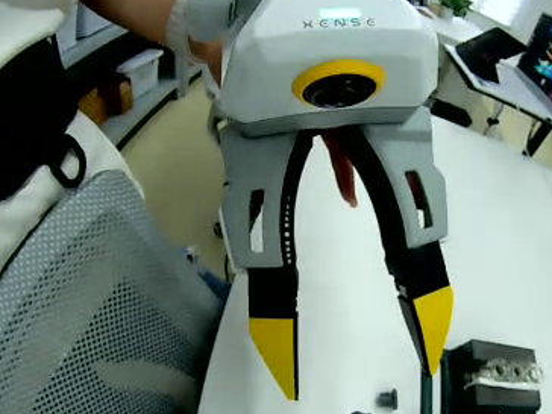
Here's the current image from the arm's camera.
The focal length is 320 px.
Which is closer: the point at (334, 52), the point at (408, 129)? Answer in a sentence.
That would be the point at (334, 52).

Give the depth of the point at (401, 87) relative to the camera. Answer in a sentence.
It's about 92mm away.

Guess how far the point at (197, 194) is from the lens. Tell me briefly.
Looks like 1422mm.

Range to the point at (499, 164)? Tell me briefly.
About 509mm.

The point at (551, 166) and the point at (238, 143): which of them is farther from the lens? Answer in a sentence.
The point at (551, 166) is further away.

How far would I have to move to get from the point at (334, 52) to the point at (408, 129) in a straight line? Tell me briefly.
roughly 69mm

